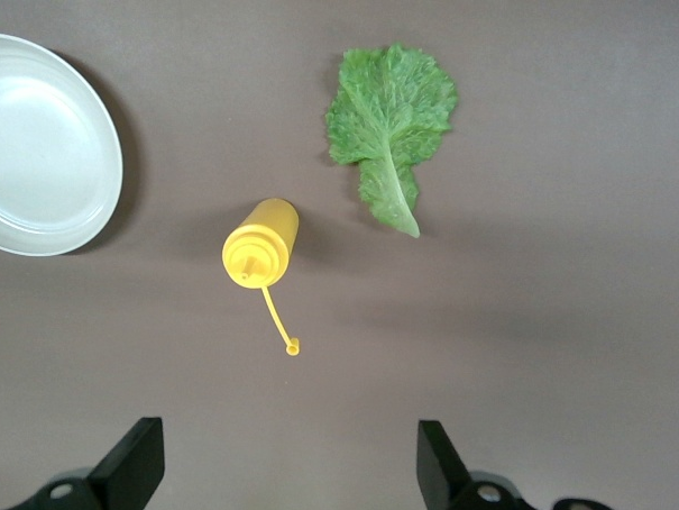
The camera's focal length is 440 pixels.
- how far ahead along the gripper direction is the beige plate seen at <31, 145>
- roughly 10.8 inches
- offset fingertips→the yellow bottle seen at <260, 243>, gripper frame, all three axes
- left 1.2 inches, up 2.5 inches and forward 5.7 inches
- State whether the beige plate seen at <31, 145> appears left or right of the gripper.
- left
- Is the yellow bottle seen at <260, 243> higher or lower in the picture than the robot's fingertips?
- higher
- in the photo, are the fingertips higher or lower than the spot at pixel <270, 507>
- higher
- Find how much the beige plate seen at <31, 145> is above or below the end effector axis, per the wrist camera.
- up 6.0 inches
